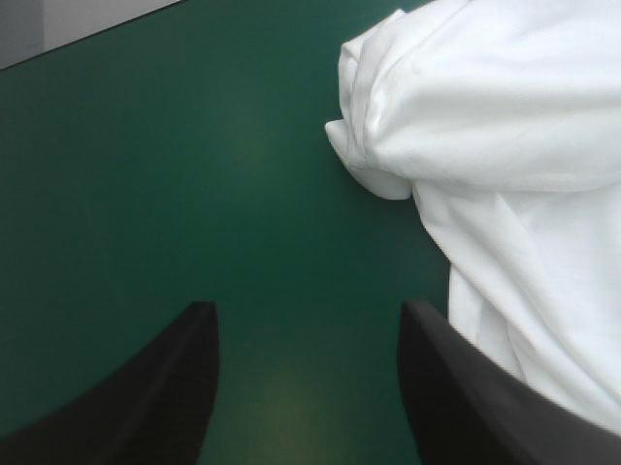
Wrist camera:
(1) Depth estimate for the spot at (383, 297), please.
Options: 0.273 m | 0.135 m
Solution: 0.273 m
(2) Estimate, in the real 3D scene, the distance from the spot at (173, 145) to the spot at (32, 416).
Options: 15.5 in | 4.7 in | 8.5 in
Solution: 8.5 in
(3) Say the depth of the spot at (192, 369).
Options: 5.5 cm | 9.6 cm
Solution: 9.6 cm
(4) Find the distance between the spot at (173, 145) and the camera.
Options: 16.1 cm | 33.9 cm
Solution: 33.9 cm
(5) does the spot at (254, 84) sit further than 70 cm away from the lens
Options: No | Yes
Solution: No
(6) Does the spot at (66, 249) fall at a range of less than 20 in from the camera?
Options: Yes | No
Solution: Yes
